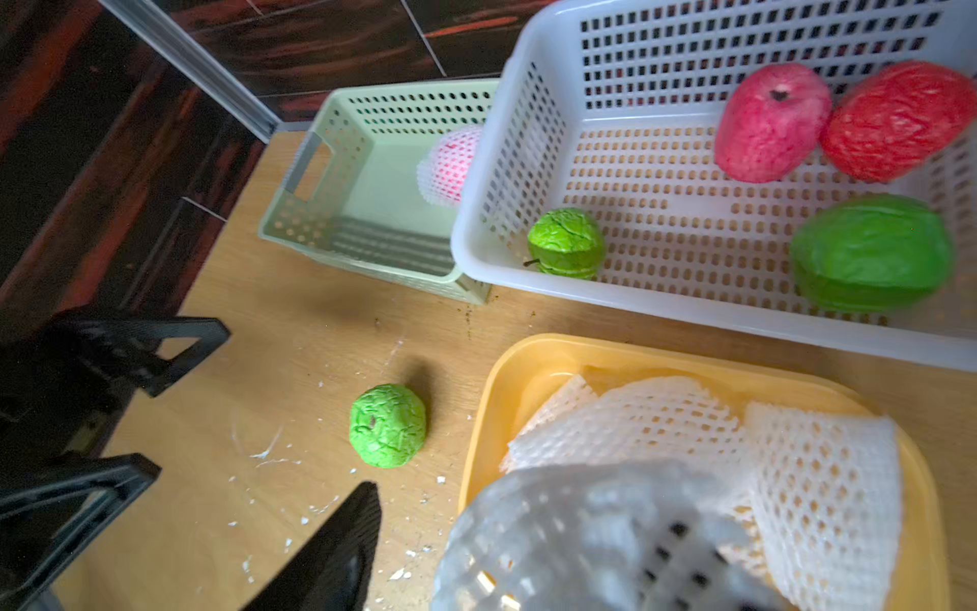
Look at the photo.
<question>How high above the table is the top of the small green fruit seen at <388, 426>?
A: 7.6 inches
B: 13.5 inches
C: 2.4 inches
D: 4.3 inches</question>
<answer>C</answer>
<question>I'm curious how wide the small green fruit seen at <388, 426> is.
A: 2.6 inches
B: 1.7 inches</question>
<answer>A</answer>
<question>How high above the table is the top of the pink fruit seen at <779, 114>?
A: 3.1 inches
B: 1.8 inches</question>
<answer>A</answer>
